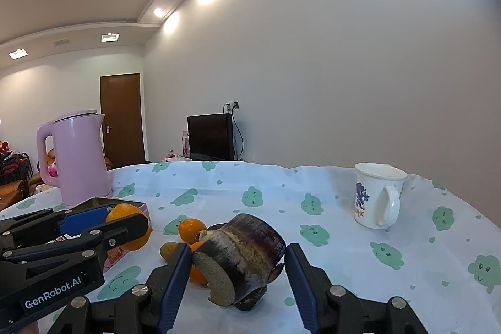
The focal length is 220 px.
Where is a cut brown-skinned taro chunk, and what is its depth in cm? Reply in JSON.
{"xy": [241, 255], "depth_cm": 10.2}
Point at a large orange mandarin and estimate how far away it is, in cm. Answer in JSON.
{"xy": [190, 226], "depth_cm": 29.8}
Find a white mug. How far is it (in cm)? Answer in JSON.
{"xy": [379, 181], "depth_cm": 28.4}
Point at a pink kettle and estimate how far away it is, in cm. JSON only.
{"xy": [81, 178], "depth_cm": 40.7}
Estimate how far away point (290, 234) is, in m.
0.32
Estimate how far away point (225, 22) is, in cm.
172.4
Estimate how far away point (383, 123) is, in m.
1.00
